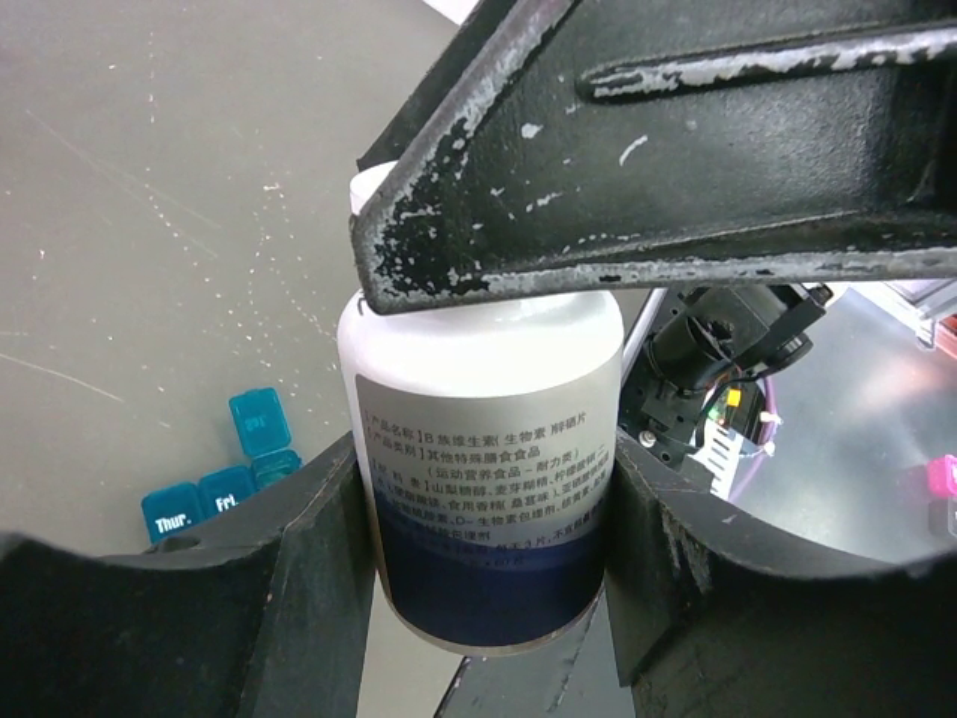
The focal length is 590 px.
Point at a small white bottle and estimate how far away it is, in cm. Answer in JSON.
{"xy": [483, 404], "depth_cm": 8.4}
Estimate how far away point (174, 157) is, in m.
0.45
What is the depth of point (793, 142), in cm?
6.9
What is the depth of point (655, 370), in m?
0.48
